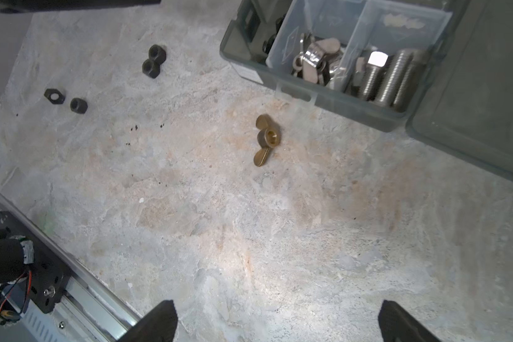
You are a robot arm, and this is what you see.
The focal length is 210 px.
To centre the lid in the photo, should the camera be panned right or left?
[A] left
[B] right
=> B
Facing the camera, which way do I nudge the brass wing nut near (269, 135) so it gets nearer the lid, my right or left?
[A] right
[B] left
=> B
